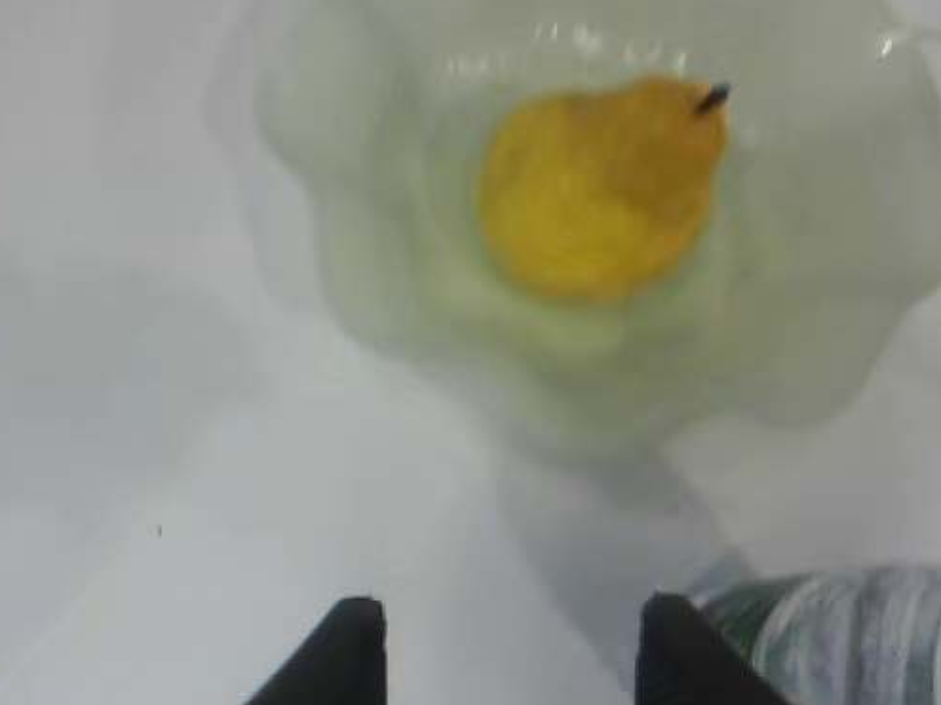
Measured sideways from the fingers, the position of the yellow pear is 27 mm right.
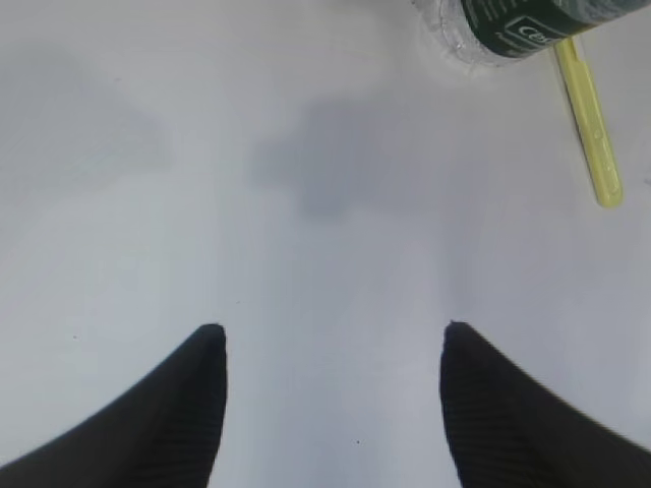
Measured sideways from the fingers, the position of the yellow knife is 148 mm right.
